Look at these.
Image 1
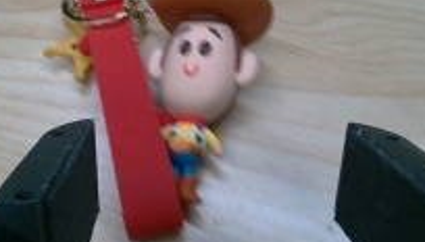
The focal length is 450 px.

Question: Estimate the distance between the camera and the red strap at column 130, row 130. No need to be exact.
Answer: 134 millimetres

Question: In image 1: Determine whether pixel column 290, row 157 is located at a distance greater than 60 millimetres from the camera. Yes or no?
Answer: yes

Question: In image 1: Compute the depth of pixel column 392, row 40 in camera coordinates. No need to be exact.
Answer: 175 millimetres

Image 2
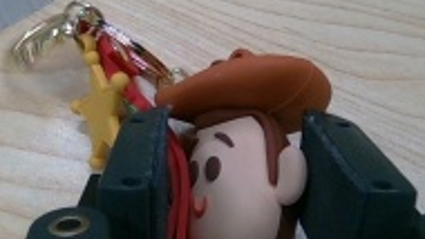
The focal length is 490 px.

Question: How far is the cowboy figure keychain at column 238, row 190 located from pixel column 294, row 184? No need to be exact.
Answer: 10 millimetres

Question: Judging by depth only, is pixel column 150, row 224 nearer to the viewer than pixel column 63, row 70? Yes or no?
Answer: yes

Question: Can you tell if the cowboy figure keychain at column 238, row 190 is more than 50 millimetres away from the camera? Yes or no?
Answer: yes

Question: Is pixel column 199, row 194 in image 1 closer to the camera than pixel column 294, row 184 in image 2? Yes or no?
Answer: no

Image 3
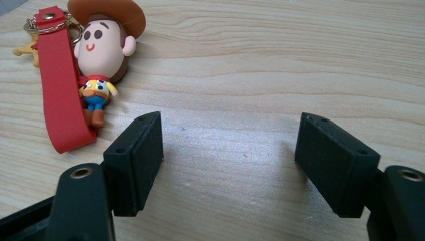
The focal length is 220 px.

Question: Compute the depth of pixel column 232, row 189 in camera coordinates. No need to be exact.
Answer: 99 millimetres

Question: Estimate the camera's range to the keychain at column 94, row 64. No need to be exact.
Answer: 110 millimetres

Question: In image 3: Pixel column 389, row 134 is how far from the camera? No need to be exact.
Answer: 113 millimetres

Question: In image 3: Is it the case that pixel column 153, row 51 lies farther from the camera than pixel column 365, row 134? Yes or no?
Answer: yes

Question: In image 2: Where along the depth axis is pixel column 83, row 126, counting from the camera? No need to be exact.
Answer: 131 millimetres

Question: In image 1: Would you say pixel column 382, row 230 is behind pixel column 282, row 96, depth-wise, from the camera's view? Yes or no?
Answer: no

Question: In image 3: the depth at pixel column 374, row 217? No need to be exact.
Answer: 60 millimetres

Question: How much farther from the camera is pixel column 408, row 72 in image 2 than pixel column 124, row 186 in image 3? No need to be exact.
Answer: 79 millimetres

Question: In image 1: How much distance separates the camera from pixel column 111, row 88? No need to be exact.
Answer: 143 millimetres

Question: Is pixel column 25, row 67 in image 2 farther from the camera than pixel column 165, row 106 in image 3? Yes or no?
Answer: yes

